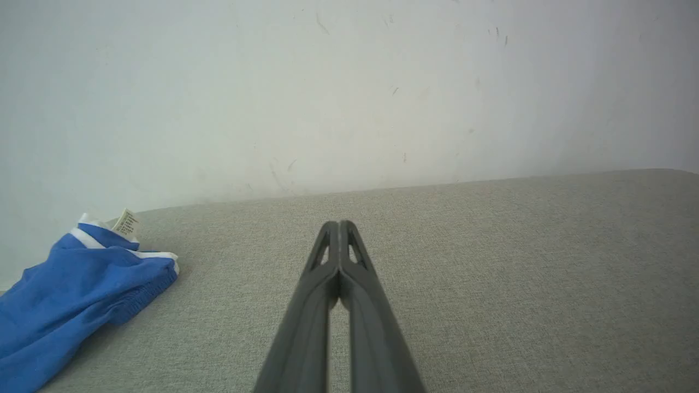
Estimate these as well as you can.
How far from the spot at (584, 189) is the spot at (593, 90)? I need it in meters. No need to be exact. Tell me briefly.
Close to 0.33 meters.
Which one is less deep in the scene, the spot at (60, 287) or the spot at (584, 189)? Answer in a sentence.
The spot at (60, 287) is the nearer one.
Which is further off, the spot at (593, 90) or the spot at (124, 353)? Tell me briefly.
Looks like the spot at (593, 90).
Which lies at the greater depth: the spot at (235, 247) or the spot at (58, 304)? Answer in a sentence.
The spot at (235, 247) is deeper.
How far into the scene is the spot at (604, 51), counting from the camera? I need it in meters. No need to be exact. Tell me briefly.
0.46 meters, roughly.
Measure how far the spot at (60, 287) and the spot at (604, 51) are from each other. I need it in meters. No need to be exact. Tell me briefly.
~0.82 meters
